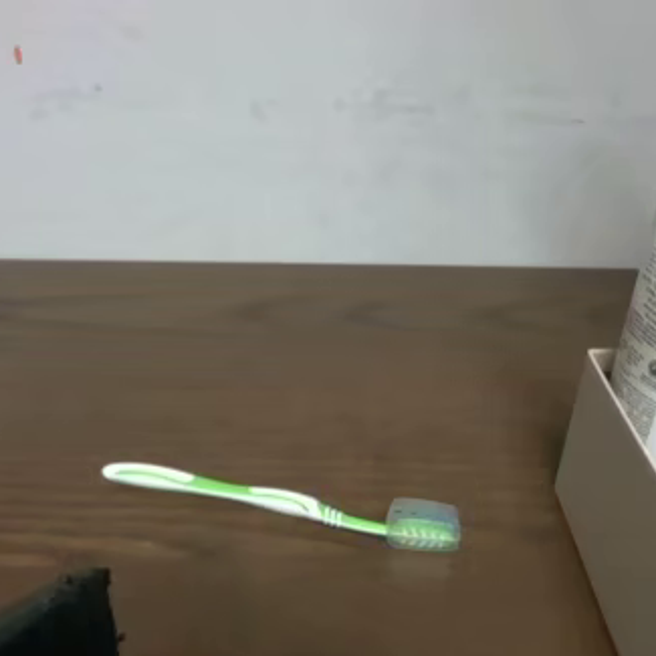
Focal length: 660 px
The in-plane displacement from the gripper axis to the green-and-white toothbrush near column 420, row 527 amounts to 0.4cm right and 13.9cm down.
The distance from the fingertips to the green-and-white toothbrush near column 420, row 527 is 22.8cm.
